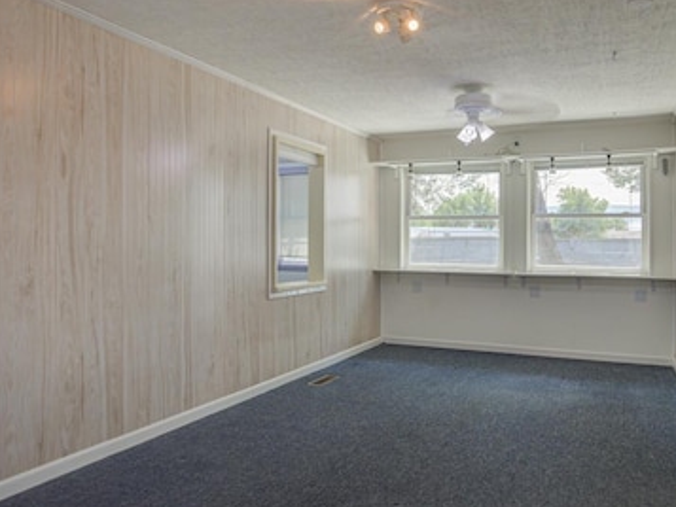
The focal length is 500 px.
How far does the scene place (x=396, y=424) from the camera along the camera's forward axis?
3453 millimetres

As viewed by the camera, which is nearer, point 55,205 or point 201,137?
point 55,205

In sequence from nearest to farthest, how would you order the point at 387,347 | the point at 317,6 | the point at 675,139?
the point at 317,6 < the point at 675,139 < the point at 387,347

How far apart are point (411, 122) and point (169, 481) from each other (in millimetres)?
3948

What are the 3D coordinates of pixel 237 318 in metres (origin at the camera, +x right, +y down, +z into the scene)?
(-0.75, 0.51, 4.12)

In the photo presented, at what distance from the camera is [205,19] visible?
9.76ft

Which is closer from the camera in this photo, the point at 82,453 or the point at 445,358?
the point at 82,453

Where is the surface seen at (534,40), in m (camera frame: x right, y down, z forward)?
(1.25, -1.34, 2.94)

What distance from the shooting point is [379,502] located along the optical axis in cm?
244

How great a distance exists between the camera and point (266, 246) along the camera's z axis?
4.41 m

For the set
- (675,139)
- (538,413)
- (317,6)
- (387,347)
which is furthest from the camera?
(387,347)

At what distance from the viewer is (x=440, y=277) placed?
5.84 metres

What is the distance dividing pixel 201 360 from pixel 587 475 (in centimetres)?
266

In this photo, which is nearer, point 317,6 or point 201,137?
point 317,6

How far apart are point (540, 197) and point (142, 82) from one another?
397cm

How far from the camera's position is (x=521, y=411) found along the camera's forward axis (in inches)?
141

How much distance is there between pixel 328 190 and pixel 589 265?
9.56 ft

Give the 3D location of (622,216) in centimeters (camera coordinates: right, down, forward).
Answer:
(299, -39, 482)

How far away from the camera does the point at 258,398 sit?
420cm

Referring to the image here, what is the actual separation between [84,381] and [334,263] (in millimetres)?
2741

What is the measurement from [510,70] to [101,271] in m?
3.03

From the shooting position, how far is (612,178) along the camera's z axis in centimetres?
488

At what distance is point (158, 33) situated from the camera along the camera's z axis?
3229 millimetres
